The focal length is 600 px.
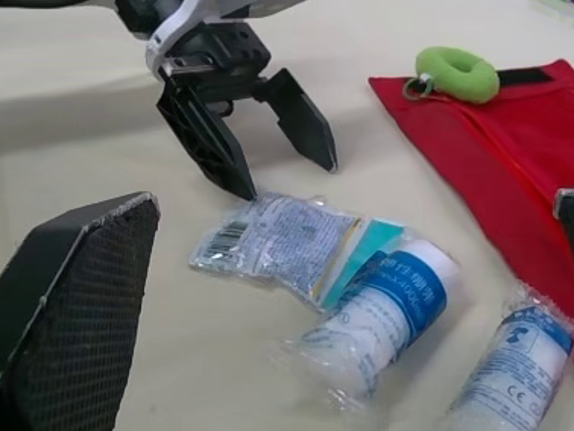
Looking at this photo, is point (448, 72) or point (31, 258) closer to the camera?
point (31, 258)

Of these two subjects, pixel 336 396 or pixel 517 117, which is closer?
pixel 336 396

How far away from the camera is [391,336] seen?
0.247 metres

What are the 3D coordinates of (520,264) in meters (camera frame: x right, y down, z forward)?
(0.118, 0.025, 0.300)

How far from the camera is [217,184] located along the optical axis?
34.5 centimetres

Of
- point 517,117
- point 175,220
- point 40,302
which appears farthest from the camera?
point 517,117

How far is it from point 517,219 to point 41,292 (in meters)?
0.301

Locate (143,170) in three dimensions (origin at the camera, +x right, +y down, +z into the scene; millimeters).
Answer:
(-87, -27, 358)

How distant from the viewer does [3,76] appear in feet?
1.454

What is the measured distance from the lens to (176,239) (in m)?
0.314

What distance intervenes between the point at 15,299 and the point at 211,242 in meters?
0.245

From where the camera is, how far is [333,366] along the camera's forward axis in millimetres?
240

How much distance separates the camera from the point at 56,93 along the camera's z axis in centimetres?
42.8

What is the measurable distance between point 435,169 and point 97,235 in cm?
31.8

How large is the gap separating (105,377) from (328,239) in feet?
0.752

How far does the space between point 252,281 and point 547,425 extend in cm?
14.2

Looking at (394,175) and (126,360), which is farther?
(394,175)

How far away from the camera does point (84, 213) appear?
0.272 feet

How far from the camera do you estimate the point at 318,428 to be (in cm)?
23.4

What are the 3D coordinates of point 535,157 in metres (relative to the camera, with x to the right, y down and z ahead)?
(0.155, -0.037, 0.367)

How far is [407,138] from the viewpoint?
1.308 ft

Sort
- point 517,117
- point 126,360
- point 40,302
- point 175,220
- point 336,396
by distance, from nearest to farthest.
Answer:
point 40,302
point 126,360
point 336,396
point 175,220
point 517,117

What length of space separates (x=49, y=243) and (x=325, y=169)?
300 mm
